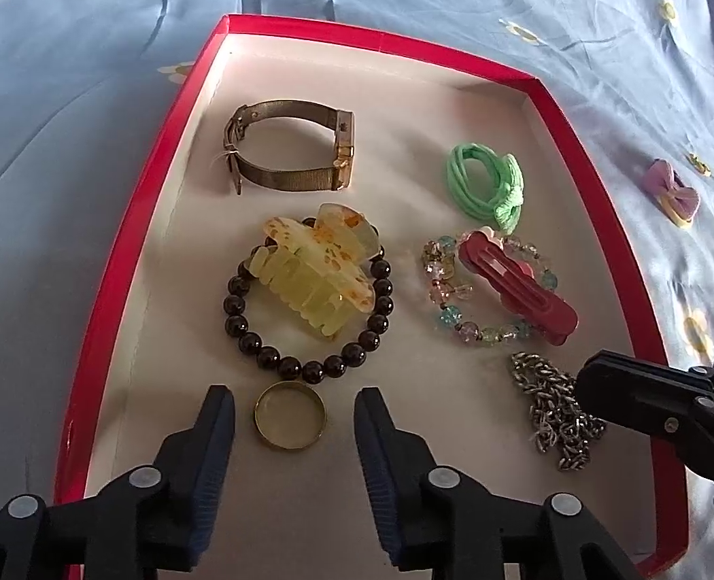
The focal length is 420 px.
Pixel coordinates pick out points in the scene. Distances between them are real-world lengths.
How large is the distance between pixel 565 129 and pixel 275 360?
0.698 ft

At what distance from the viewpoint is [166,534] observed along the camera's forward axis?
2.44 inches

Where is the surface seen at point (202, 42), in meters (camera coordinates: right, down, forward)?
(-0.101, -0.174, 0.242)

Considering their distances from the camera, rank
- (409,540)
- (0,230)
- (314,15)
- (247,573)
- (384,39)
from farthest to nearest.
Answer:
(314,15), (384,39), (0,230), (247,573), (409,540)

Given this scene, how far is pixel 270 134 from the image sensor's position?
188mm

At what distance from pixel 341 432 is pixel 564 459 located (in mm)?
88

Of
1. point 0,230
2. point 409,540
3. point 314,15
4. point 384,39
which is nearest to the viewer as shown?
point 409,540

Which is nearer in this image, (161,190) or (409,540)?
(409,540)

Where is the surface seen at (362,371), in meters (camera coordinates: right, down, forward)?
(0.002, 0.027, 0.140)

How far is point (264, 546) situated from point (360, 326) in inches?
3.12

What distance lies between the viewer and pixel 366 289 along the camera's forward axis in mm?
132

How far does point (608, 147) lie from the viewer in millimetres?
258

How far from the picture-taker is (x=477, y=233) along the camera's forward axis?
167 millimetres

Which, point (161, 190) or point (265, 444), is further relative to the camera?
point (161, 190)

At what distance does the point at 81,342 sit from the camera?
11.4cm

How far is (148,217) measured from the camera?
0.132 meters

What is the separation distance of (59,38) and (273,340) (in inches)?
12.01

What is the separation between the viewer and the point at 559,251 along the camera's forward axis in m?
0.192

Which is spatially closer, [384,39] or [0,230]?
[0,230]

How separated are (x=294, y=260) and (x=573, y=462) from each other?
12.8cm

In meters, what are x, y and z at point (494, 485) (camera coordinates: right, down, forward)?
(0.049, 0.066, 0.128)

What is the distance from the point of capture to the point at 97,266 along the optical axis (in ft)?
0.419

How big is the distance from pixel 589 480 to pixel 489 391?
0.059 metres
